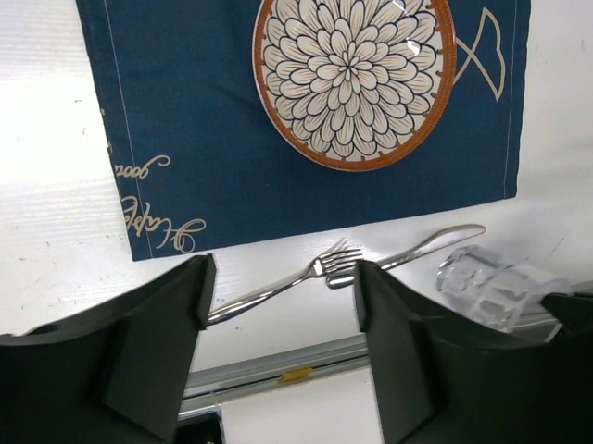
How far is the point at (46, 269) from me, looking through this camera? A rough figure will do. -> 0.34 meters
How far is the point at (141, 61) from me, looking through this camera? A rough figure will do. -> 0.32 meters
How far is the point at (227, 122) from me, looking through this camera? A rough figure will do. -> 0.35 meters
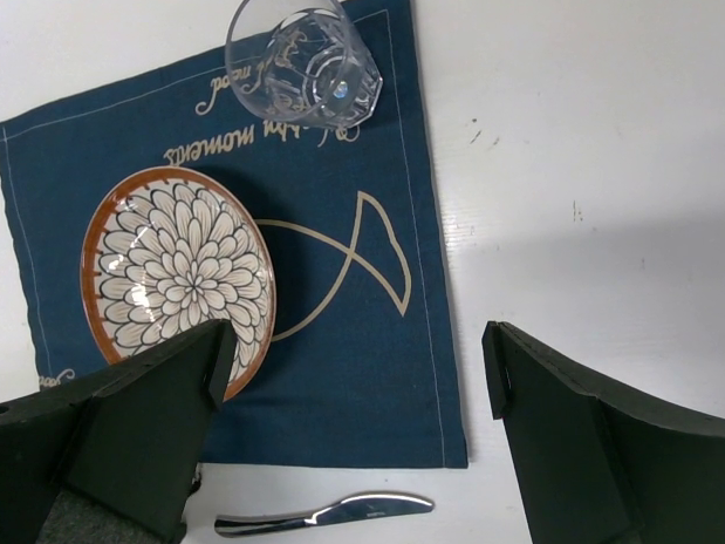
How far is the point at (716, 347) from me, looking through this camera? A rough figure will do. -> 0.29 meters
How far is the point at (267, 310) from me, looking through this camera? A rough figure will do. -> 0.37 meters
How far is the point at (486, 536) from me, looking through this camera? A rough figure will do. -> 0.35 meters
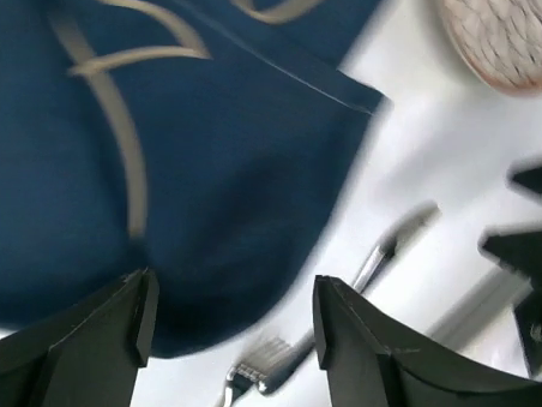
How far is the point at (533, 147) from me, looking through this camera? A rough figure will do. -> 0.48 meters
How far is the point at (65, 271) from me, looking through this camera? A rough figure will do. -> 0.28 meters
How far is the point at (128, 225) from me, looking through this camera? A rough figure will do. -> 0.30 meters
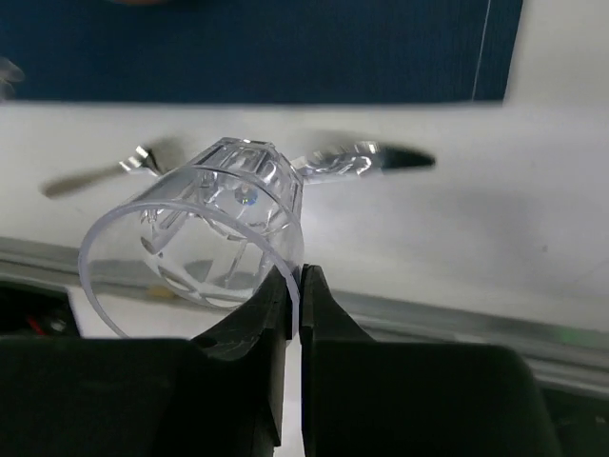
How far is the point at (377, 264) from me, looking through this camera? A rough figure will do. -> 0.30 meters
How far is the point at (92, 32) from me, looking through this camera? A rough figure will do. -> 0.28 meters
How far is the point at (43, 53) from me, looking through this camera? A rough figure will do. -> 0.30 meters
